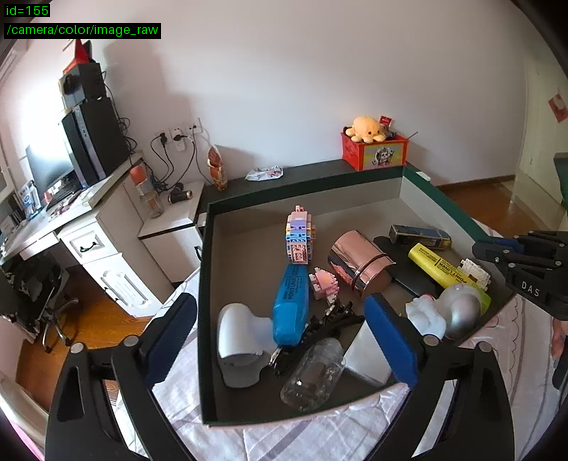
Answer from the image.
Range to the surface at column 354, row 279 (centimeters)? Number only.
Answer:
17.0
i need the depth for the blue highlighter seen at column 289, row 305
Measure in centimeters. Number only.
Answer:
14.8
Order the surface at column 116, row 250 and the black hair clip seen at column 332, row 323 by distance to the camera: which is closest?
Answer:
black hair clip seen at column 332, row 323
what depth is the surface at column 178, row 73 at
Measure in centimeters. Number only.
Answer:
75.5
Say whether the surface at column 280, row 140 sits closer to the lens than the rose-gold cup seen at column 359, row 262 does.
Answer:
No.
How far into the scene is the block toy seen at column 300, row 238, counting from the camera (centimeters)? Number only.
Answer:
19.5
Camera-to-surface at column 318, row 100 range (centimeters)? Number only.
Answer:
95.9
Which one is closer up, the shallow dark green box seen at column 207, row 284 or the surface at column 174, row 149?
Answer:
shallow dark green box seen at column 207, row 284
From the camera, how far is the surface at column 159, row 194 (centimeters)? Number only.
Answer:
106.9
